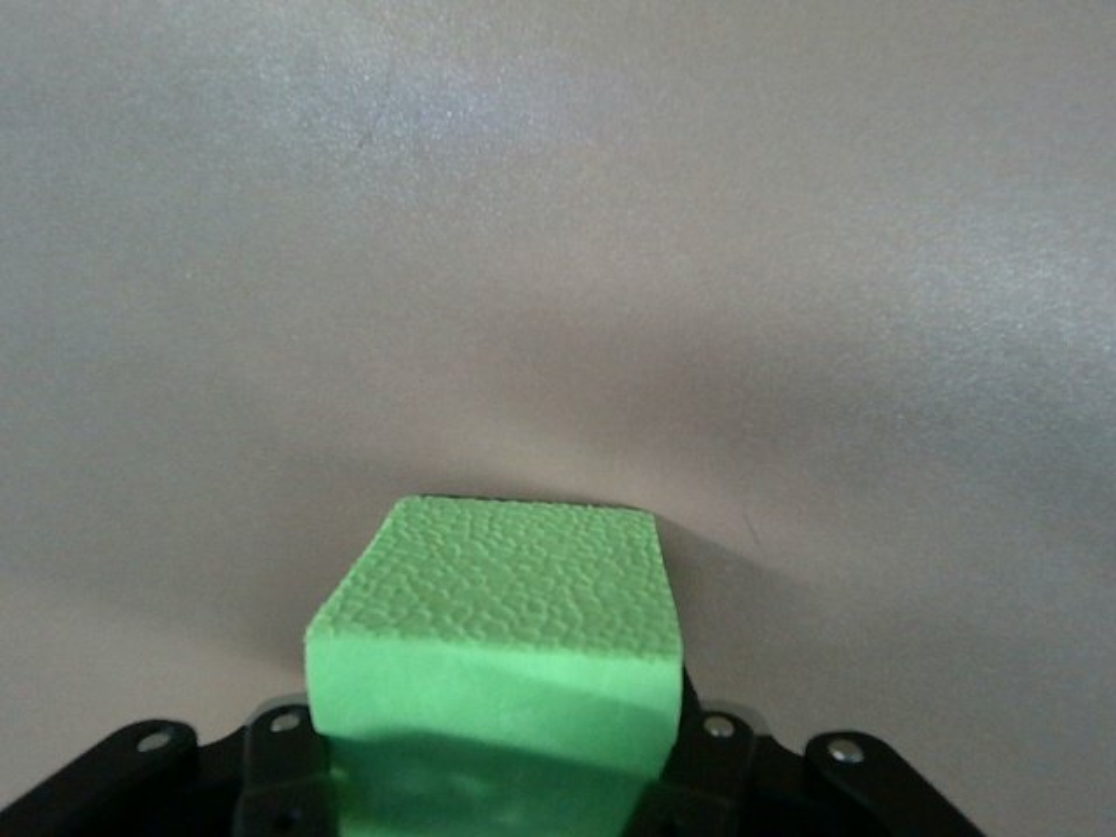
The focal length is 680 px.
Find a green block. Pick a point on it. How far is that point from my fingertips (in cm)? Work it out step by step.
Where the fingertips would meet: pixel (521, 681), depth ≈ 16.4 cm
Green block: pixel (494, 654), depth ≈ 10.2 cm
Forward = object depth − fingertip depth = 10.2 − 16.4 = -6.2 cm
Right of the fingertips ≈ 0.0 cm
Down from the fingertips ≈ -2.8 cm
Distance = √(forward² + right² + down²) = √((-6.2)² + 0.0² + (-2.8)²) = 6.8 cm
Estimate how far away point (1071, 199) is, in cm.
13.0
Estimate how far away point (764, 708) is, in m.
0.167
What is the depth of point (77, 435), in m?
0.169
